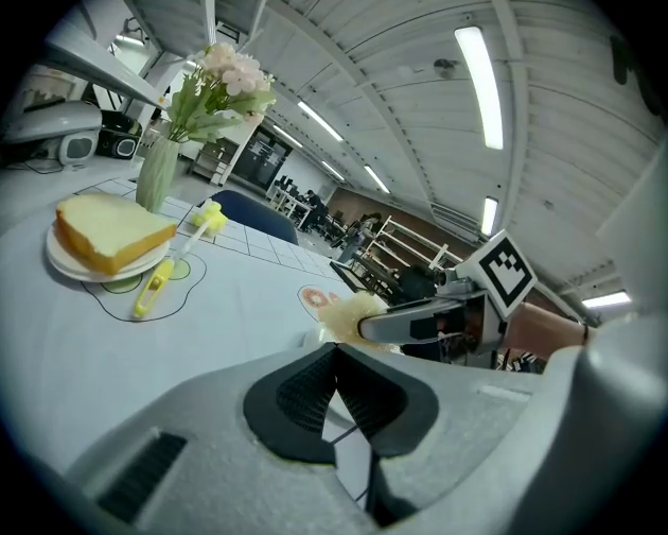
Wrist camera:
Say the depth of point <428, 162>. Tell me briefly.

About 2.50 m from the camera.

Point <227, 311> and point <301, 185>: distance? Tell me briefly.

About 5.32 m apart.

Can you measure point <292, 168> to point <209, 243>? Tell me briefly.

Close to 5.33 m.

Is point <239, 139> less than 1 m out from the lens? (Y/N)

N

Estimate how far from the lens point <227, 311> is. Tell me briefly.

Somewhere near 0.16 m.

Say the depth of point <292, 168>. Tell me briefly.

4.44 m, roughly.

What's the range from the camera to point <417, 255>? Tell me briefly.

3.87 m, roughly.

